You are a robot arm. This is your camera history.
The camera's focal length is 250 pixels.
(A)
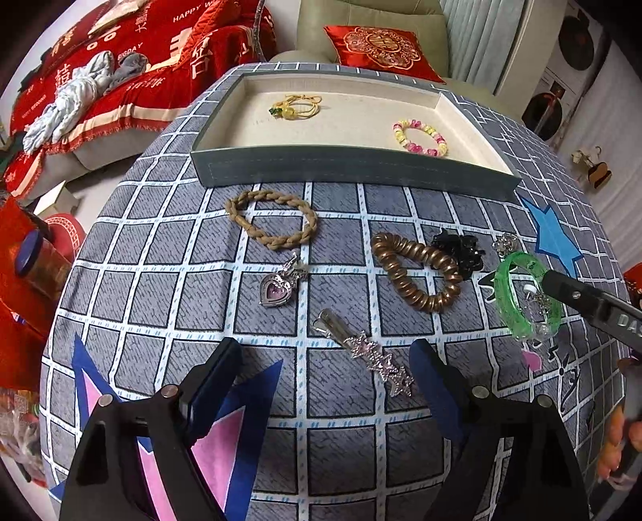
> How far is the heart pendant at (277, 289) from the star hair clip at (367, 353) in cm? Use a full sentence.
Measured in 3D, the distance from the heart pendant at (277, 289) to the star hair clip at (367, 353) is 6.0 cm.
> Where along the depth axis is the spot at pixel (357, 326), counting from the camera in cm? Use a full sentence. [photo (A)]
Along the camera's viewing axis, the spot at pixel (357, 326) is 13.0 cm out.
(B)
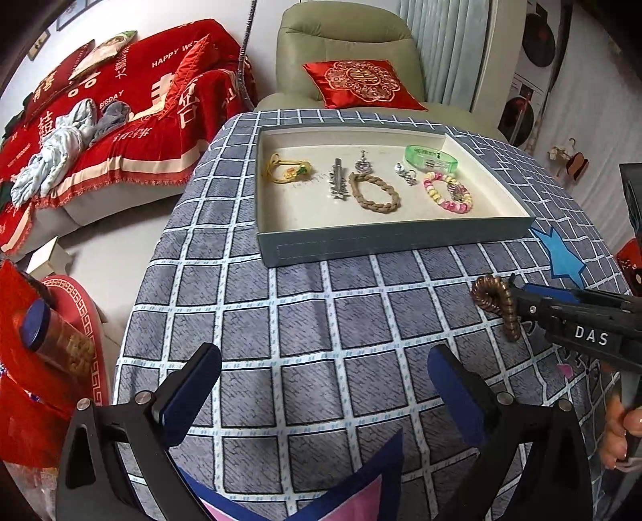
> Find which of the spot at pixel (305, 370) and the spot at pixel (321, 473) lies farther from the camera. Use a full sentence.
Looking at the spot at pixel (305, 370) and the spot at pixel (321, 473), the one further back is the spot at pixel (305, 370).
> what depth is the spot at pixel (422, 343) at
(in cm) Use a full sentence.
The estimated depth of the spot at pixel (422, 343) from the camera is 15.0 cm.
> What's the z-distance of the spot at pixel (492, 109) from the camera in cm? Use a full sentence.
The image puts the spot at pixel (492, 109) at a depth of 91.8 cm.
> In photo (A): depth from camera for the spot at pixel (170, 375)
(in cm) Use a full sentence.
Seen from the camera, the spot at pixel (170, 375) lies at a depth of 10.7 cm.
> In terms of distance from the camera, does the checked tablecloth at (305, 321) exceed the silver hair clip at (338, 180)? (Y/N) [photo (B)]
N
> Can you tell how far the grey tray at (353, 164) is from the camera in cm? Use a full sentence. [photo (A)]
The distance from the camera to the grey tray at (353, 164) comes out to 16.6 cm.
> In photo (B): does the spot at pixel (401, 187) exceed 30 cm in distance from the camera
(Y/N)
N
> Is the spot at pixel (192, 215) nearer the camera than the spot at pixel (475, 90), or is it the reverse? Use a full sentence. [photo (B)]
Between the spot at pixel (475, 90) and the spot at pixel (192, 215), the nearer to the camera turns out to be the spot at pixel (192, 215).
